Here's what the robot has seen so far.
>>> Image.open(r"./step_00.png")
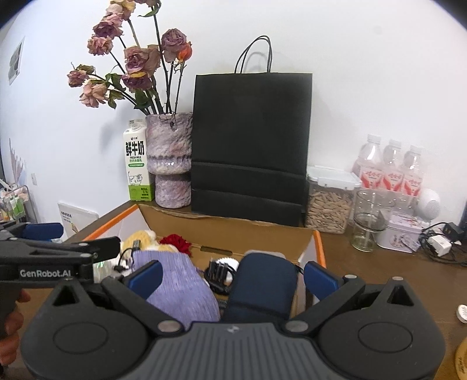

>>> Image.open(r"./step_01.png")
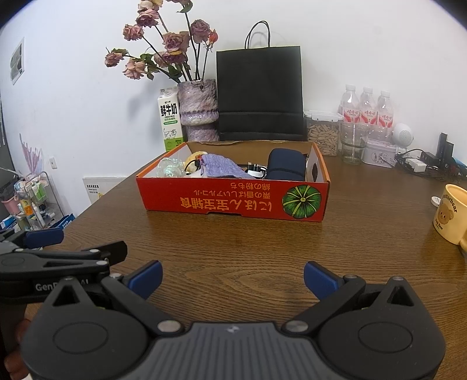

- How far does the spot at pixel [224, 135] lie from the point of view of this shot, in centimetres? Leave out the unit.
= 66.1
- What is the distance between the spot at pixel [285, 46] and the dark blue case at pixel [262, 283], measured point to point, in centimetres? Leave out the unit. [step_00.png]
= 52.6
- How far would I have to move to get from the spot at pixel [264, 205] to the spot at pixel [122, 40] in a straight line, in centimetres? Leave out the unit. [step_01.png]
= 96.7
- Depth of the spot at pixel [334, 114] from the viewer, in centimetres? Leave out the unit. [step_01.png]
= 59.2
